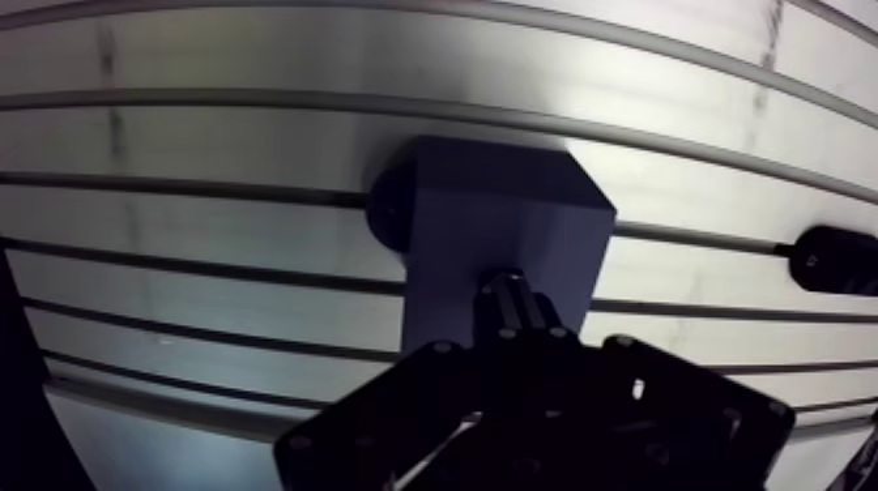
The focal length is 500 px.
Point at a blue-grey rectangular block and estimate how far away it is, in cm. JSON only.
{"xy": [514, 210], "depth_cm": 17.7}
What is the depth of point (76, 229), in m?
0.26
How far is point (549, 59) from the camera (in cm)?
21.3
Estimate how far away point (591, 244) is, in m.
0.18
